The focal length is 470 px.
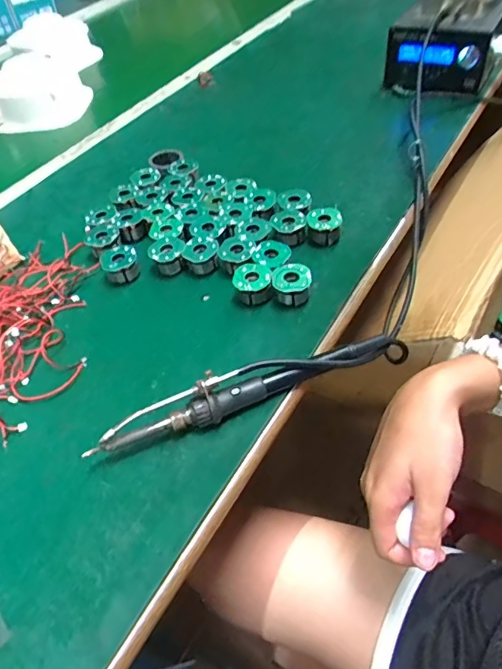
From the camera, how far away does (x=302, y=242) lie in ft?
1.41

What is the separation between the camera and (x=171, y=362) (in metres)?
0.35

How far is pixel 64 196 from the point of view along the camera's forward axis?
0.53 metres

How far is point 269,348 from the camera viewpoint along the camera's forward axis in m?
0.35

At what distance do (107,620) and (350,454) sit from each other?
96.2 centimetres

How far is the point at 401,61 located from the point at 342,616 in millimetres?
661

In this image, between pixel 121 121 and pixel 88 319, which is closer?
pixel 88 319

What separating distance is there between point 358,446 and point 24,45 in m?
1.07

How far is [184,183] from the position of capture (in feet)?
1.60

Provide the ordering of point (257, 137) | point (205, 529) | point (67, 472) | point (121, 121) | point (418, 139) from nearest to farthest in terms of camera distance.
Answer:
1. point (205, 529)
2. point (67, 472)
3. point (418, 139)
4. point (257, 137)
5. point (121, 121)

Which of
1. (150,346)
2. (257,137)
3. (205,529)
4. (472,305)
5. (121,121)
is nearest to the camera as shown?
(205,529)

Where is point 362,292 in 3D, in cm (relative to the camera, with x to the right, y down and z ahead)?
(9.1, -3.4, 38.7)

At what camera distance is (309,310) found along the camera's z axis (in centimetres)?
37.4

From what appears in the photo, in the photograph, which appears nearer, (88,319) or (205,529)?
(205,529)

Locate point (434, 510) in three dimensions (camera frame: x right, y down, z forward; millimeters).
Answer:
(114, 109, 292)

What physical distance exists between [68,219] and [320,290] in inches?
11.31

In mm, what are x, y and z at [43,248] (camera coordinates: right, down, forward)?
(-212, -88, 481)

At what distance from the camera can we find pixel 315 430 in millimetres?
1150

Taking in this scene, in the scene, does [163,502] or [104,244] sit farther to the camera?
[104,244]

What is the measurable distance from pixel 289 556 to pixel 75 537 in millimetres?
217

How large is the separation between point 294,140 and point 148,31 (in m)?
1.18

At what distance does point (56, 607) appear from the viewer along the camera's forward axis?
0.25 metres

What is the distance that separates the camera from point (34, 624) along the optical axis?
0.810 ft
